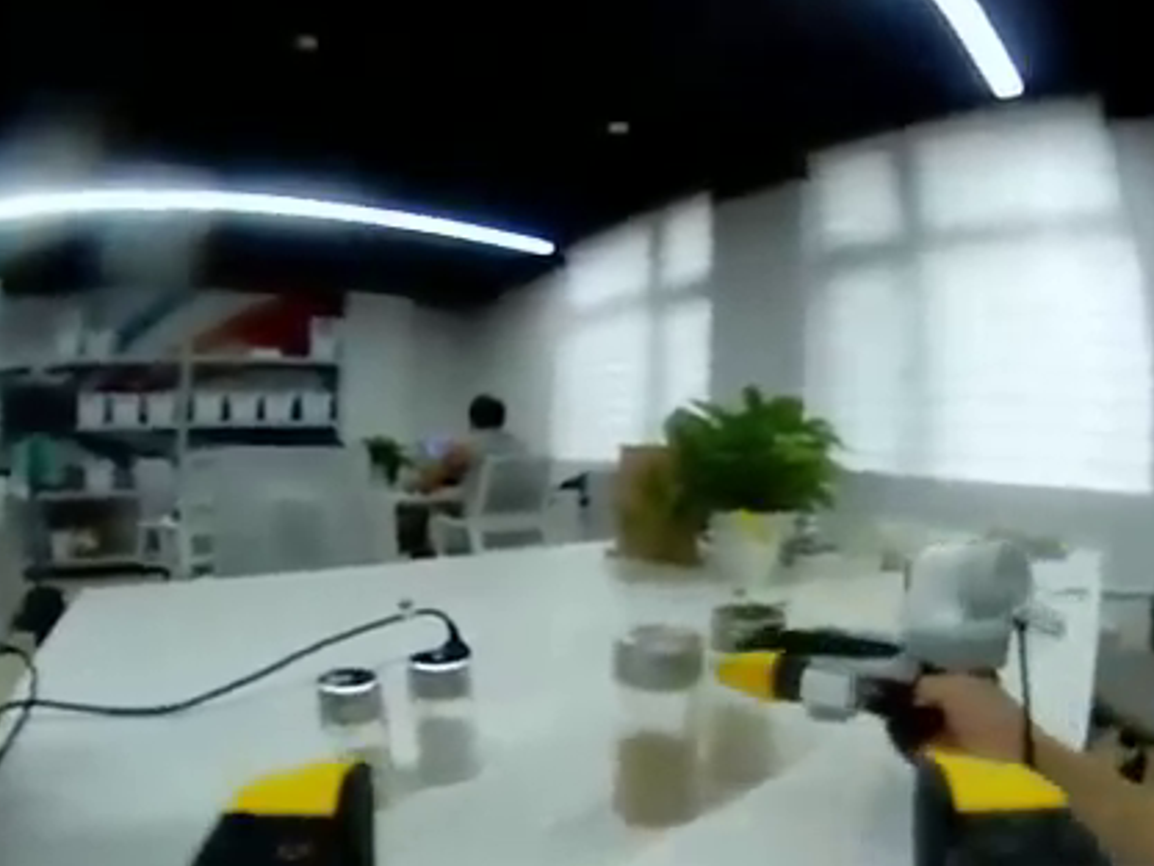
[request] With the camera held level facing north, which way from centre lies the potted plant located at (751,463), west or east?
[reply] east
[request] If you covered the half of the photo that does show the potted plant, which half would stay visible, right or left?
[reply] left
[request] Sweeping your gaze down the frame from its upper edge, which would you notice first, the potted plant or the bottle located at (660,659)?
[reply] the potted plant
